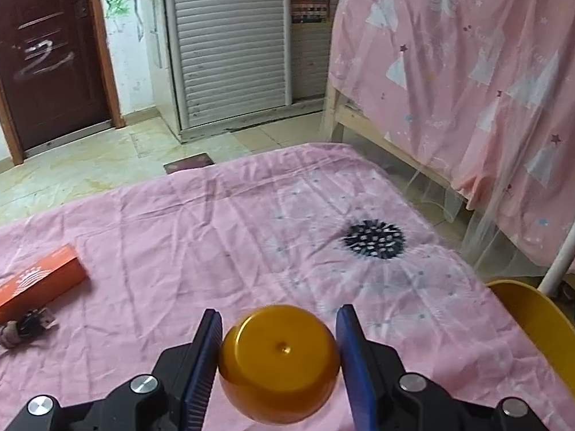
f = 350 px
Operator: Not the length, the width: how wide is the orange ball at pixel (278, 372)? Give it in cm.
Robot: 3.7
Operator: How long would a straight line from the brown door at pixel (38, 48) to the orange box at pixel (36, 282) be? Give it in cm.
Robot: 247.8
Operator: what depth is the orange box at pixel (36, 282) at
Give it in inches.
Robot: 8.8
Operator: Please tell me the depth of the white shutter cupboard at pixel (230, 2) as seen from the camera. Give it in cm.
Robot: 167.0
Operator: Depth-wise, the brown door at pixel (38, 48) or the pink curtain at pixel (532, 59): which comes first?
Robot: pink curtain
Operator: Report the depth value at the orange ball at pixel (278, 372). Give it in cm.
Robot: 9.6
